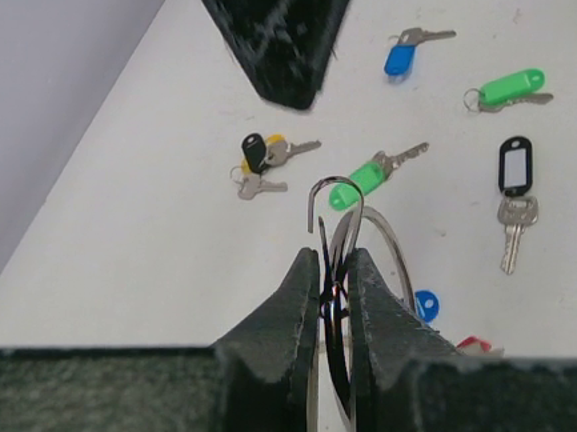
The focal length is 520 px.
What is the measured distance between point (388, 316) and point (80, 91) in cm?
72.3

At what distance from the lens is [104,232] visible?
56.5 centimetres

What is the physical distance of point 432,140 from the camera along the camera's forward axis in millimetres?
388

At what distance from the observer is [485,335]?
299 millimetres

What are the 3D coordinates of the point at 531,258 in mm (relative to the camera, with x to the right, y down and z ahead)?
(147, 26, 305)

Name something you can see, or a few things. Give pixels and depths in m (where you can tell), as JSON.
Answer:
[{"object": "blue-tagged key", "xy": [403, 55], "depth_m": 0.441}, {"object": "green-tagged key", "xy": [509, 90], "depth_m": 0.365}, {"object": "thin silver keyring", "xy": [389, 240]}, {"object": "black-tagged key", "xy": [516, 172], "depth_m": 0.334}]

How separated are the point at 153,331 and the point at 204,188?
0.139m

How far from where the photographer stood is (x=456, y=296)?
1.051ft

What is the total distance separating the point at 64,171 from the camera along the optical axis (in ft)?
2.237

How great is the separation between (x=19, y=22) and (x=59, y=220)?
254 millimetres

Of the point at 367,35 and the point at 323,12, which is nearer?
the point at 323,12

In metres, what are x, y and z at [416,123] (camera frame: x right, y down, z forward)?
(0.102, -0.074, 0.405)

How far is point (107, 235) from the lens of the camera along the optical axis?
559mm

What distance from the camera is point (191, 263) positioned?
469mm

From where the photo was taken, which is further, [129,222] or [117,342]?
[129,222]

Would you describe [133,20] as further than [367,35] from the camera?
Yes

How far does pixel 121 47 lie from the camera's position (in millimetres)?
769

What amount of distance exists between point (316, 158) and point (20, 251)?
396mm
